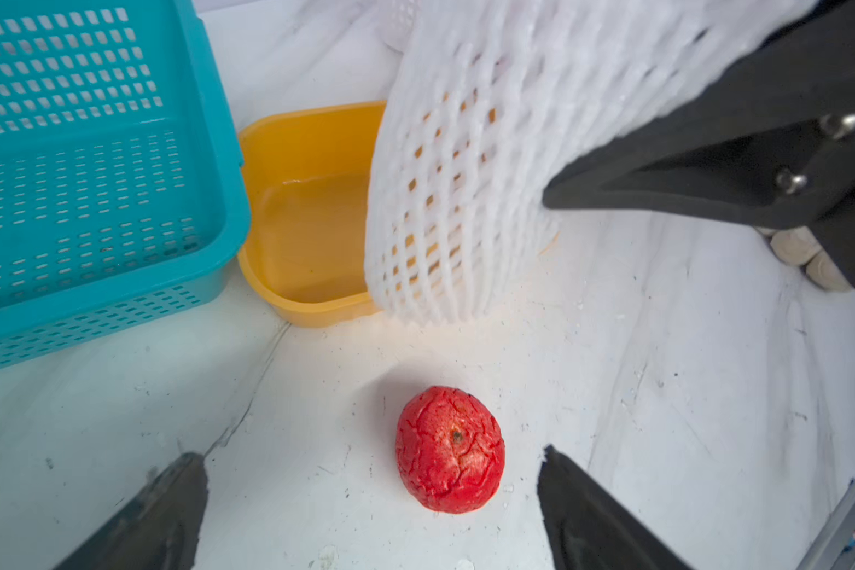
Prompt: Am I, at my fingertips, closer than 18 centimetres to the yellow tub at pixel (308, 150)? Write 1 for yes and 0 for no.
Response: 0

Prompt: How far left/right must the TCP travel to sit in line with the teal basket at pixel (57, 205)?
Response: Around 26.8 centimetres to the left.

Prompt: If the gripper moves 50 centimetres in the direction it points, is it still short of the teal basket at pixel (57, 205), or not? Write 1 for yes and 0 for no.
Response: 0

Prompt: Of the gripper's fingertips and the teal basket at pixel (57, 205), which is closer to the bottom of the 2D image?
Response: The gripper's fingertips are nearer the bottom of the 2D image than the teal basket at pixel (57, 205).

